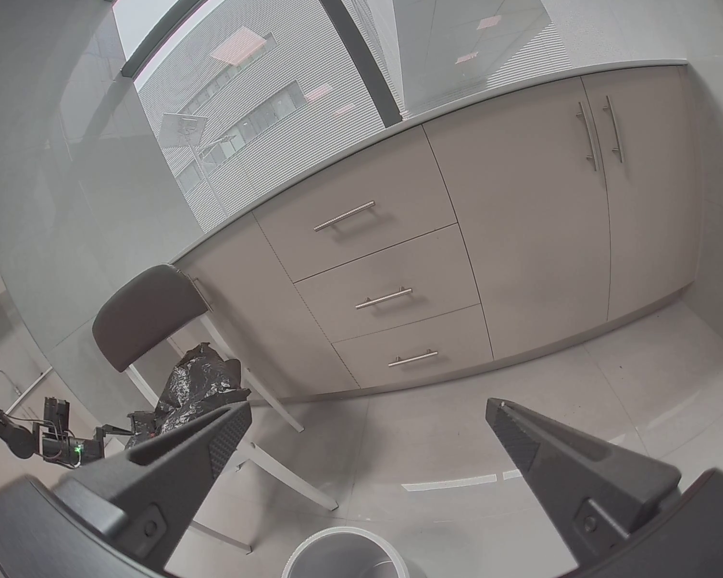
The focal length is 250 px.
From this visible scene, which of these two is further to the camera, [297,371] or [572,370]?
[297,371]

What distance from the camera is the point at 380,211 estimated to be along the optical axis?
0.523 meters

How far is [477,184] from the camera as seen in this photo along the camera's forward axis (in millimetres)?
454

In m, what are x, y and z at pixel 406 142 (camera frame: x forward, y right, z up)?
(0.440, 0.090, 0.288)

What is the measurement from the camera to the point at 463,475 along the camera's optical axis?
535mm

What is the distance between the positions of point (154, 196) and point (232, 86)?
0.692 meters

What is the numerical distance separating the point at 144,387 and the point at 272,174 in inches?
37.86

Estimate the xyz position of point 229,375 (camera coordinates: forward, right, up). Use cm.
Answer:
(51.2, -30.1, -19.8)

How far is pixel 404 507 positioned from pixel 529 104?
970mm

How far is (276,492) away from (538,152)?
1.206 meters

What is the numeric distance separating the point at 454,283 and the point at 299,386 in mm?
679

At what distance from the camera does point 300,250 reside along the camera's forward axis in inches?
23.94

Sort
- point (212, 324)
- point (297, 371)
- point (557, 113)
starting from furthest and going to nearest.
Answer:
point (297, 371)
point (212, 324)
point (557, 113)

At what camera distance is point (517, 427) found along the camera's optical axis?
67 mm

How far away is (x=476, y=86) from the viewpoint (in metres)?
0.703

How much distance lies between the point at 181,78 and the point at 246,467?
177.2 centimetres

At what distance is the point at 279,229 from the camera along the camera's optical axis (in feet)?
1.939

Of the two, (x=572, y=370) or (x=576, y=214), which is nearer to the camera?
(x=576, y=214)

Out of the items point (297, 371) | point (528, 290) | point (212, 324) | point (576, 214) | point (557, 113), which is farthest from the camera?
point (297, 371)

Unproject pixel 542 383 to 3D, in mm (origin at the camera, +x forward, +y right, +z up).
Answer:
(636, 556, -293)

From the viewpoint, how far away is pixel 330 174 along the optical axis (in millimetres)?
502

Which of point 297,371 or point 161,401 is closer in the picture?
point 161,401

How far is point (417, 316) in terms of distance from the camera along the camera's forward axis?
0.647 m
